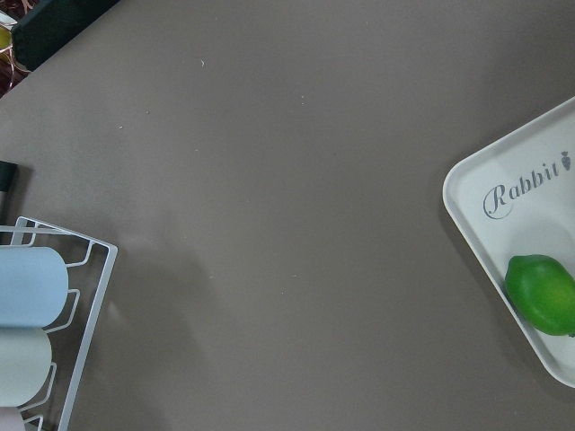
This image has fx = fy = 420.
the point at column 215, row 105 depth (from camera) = 45 cm.
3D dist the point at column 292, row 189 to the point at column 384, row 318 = 15 cm.
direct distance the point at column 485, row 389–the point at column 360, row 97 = 30 cm.
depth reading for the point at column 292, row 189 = 43 cm.
